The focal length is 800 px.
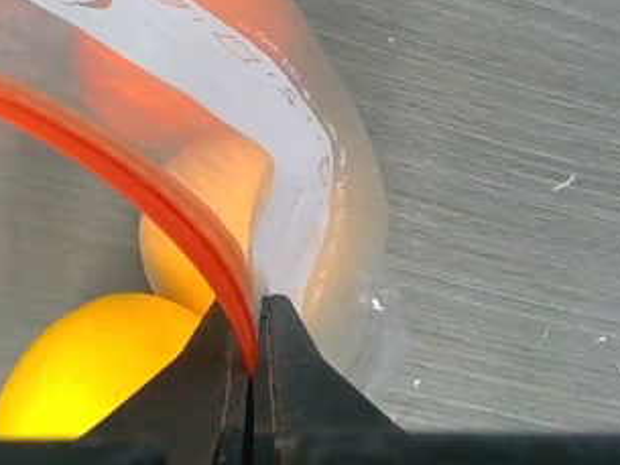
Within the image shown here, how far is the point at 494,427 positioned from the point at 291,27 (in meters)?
0.20

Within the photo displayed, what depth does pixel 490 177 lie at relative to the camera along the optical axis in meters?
0.36

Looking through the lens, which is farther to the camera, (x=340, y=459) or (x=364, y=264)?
(x=364, y=264)

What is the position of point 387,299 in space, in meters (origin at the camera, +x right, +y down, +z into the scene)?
(0.034, 0.030, 0.357)

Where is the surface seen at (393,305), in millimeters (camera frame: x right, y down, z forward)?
(36, 32, 357)

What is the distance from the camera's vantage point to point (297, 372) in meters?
0.10

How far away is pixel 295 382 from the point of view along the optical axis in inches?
3.90

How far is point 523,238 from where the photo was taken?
14.42 inches

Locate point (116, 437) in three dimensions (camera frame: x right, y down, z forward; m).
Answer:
(-0.020, 0.021, 0.081)

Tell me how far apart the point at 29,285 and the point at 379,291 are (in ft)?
0.50

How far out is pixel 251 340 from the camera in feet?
0.39

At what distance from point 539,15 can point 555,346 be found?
0.496 feet

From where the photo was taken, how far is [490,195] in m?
0.36

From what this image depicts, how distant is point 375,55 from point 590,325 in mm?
156

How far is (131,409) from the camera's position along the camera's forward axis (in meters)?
0.09

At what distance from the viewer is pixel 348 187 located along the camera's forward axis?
13.96 inches

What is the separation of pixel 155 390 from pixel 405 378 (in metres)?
0.27

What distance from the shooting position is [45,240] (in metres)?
0.34

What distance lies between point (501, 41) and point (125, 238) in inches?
7.52
